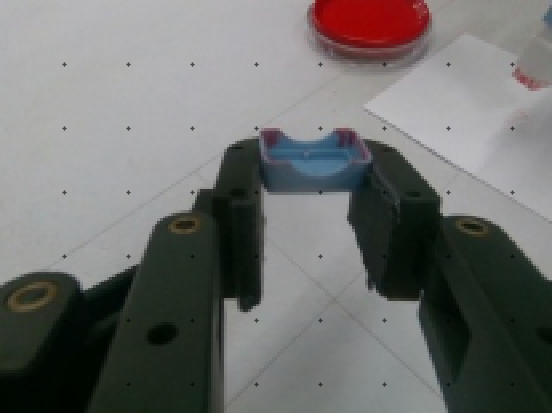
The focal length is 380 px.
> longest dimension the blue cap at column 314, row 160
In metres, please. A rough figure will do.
About 0.02 m
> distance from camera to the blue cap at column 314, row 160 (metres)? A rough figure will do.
About 0.08 m
